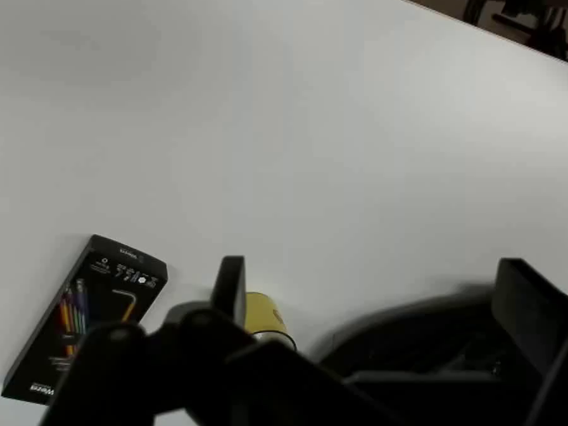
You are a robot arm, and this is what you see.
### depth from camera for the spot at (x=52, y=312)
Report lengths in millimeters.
around 538 mm

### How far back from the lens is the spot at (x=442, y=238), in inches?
around 27.5 in

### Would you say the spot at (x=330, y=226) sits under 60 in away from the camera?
yes

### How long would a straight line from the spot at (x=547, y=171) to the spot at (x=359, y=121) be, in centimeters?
around 32.6 cm

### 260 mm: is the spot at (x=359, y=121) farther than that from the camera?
yes

